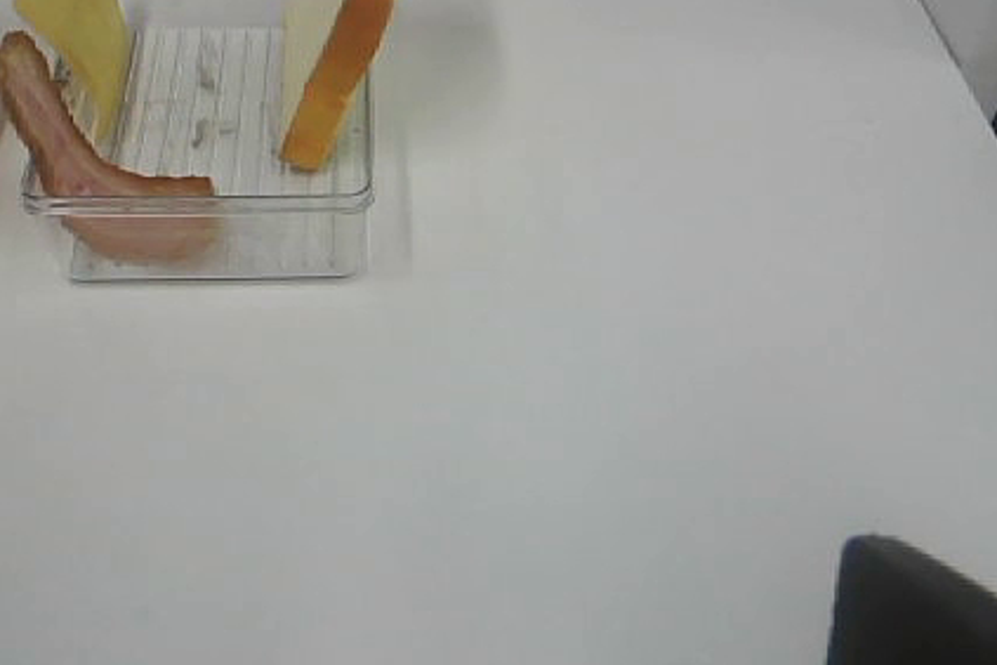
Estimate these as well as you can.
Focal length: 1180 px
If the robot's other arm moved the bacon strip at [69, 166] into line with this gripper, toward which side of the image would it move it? right
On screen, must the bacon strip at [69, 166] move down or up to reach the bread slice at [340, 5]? up
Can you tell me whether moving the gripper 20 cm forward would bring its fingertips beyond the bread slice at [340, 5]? No.
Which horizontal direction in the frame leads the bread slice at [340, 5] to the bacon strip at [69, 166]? left
